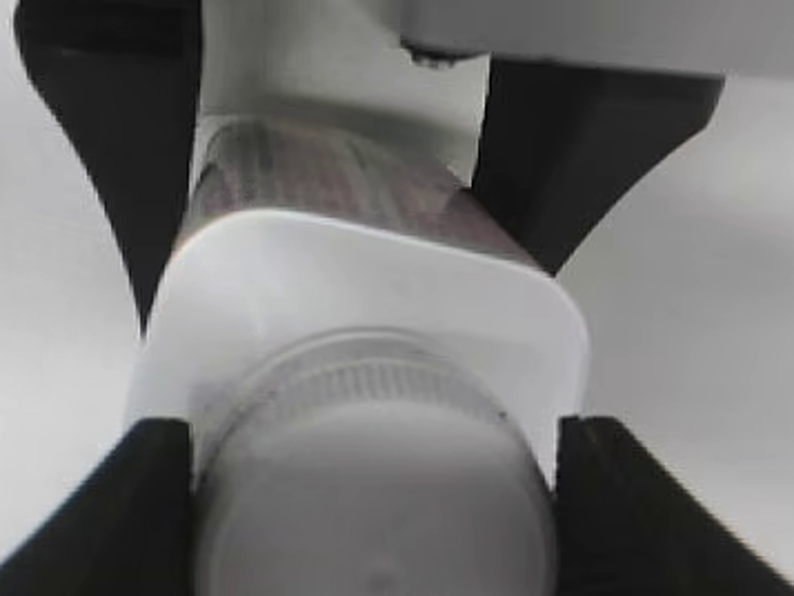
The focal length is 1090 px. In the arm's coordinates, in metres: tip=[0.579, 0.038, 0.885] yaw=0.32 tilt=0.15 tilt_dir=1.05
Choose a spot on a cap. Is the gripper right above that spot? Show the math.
Cap: at (372, 552)
Spot straight below the gripper: (377, 506)
Error right in the picture ≈ -0.002 m
Error up in the picture ≈ 0.003 m
Picture right, in the arm's axes = (cos(yaw), sin(yaw)) = (cos(0.32), sin(0.32)) = (0.949, 0.315)
Picture up, in the arm's axes = (-sin(yaw), cos(yaw)) = (-0.315, 0.949)
Move = error right * picture right + error up * picture up = -0.002 * (0.949, 0.315) + 0.003 * (-0.315, 0.949) = (-0.003, 0.002) m
Target = tip + move = (0.579, 0.038) + (-0.003, 0.002) = (0.576, 0.040) m
Length of the move = sqrt((-0.003)^2 + 0.002^2) = 0.004 m
Lined up (within 0.02 m)? 0.004 < 0.02, so yes
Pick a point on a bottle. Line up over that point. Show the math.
Bottle: at (316, 263)
Spot straight below the gripper: (377, 506)
Error right in the picture ≈ -0.005 m
Error up in the picture ≈ 0.023 m
Picture right, in the arm's axes = (cos(yaw), sin(yaw)) = (cos(0.32), sin(0.32)) = (0.949, 0.315)
Picture up, in the arm's axes = (-sin(yaw), cos(yaw)) = (-0.315, 0.949)
Move = error right * picture right + error up * picture up = -0.005 * (0.949, 0.315) + 0.023 * (-0.315, 0.949) = (-0.012, 0.020) m
Target = tip + move = (0.579, 0.038) + (-0.012, 0.020) = (0.567, 0.058) m
Length of the move = sqrt((-0.012)^2 + 0.020^2) = 0.023 m
Lined up before moving (within 0.02 m)? 0.023 >= 0.02, so no
